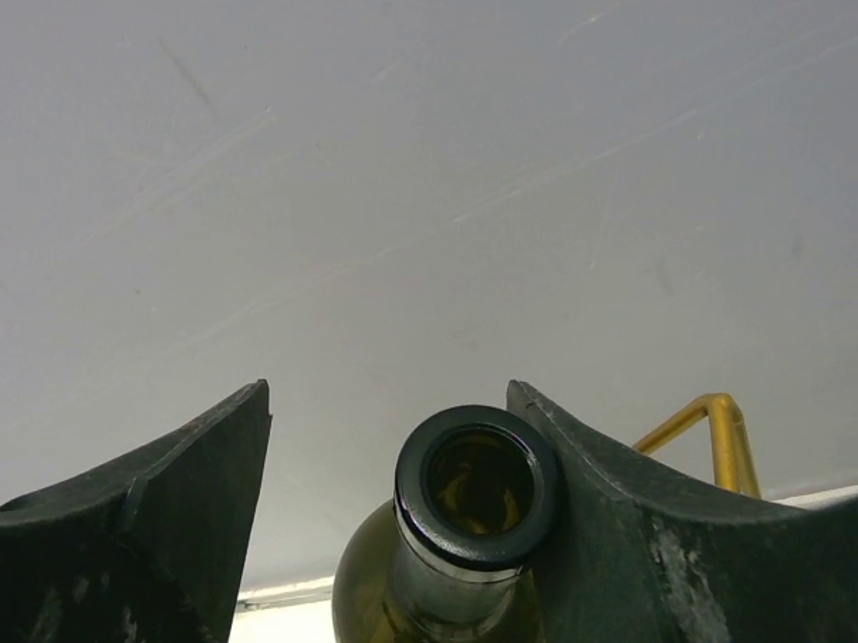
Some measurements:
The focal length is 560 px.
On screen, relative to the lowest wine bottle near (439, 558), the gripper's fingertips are higher.
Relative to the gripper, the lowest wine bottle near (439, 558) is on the right.
